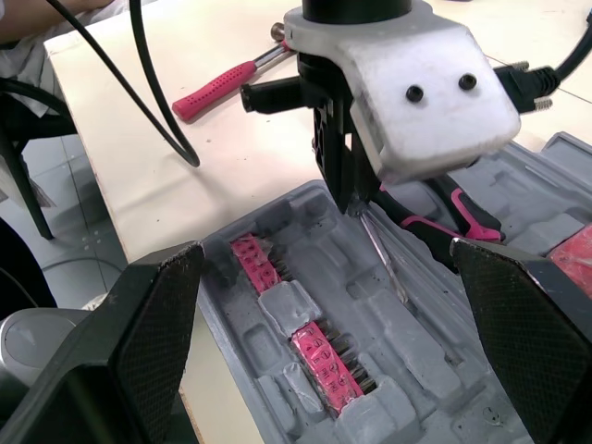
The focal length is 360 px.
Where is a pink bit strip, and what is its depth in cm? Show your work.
Location: (336, 381)
Edge pixels: (300, 329), (348, 402)
Span in the image = √((348 - 300)² + (402 - 329)²) = 87 px
True span ≈ 4.4 cm
Distance = focal length × true span / span in the image = 360 × 4.4 / 87 = 18.2 cm
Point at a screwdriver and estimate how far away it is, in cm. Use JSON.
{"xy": [188, 106], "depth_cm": 35.8}
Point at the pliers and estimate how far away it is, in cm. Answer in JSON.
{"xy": [475, 224], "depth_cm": 22.5}
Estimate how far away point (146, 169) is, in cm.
32.8
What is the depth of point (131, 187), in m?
0.32
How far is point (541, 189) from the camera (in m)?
0.24
